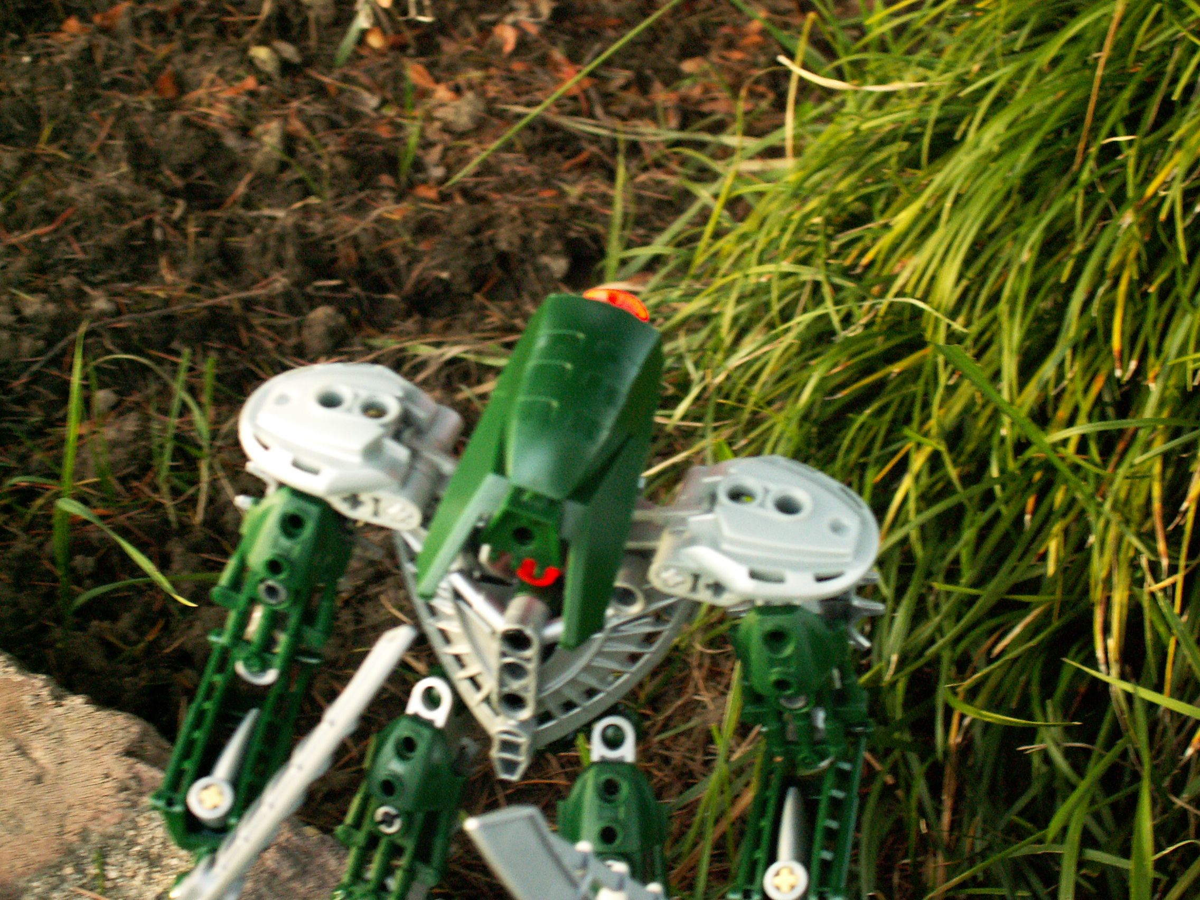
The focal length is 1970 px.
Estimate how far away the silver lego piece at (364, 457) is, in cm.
32.5
